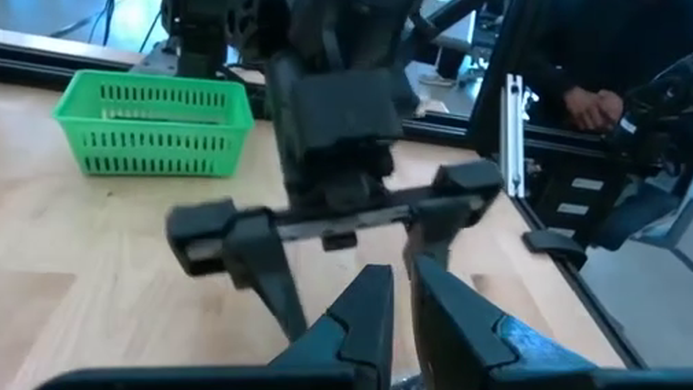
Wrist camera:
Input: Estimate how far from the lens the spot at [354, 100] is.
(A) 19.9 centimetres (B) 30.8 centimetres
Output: (A)
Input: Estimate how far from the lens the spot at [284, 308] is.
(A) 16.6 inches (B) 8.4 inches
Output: (B)
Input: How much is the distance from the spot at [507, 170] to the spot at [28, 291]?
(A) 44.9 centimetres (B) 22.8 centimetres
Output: (A)
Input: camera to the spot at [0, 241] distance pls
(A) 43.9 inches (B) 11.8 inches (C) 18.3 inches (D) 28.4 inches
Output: (B)
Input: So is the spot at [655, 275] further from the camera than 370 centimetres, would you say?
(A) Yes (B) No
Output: (B)
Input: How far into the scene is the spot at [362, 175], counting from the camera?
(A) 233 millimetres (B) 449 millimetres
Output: (A)
